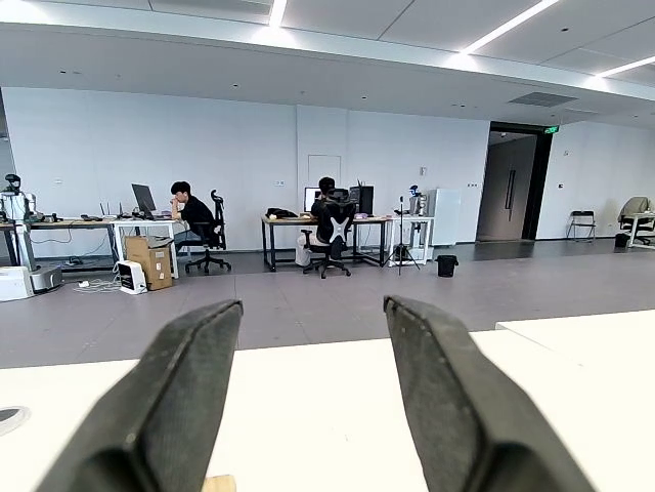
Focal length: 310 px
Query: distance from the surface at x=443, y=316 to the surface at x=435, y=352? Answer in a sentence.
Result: Measured in 3D, the distance from the surface at x=443, y=316 to the surface at x=435, y=352 is 0.013 m.
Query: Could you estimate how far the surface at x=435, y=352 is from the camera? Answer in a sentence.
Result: The surface at x=435, y=352 is at a depth of 0.065 m.
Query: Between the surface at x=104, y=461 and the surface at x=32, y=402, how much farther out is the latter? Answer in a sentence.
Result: The additional distance from the camera to the surface at x=32, y=402, beyond the surface at x=104, y=461, is 0.319 m.
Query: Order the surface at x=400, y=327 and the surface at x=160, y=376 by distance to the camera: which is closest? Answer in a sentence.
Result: Between the surface at x=400, y=327 and the surface at x=160, y=376, the one closer to the camera is the surface at x=160, y=376.
